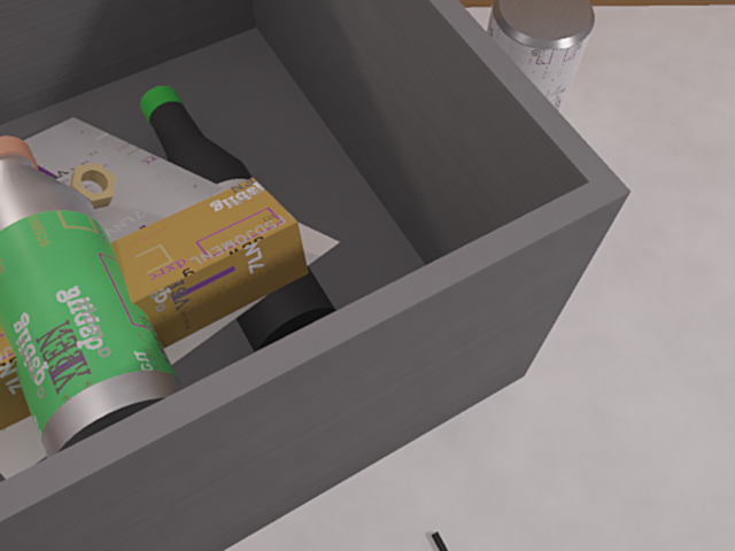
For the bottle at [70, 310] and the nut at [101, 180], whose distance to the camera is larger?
The nut
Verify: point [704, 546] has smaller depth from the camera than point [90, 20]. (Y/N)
Y
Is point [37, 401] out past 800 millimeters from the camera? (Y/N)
N
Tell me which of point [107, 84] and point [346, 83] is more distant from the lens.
Point [107, 84]
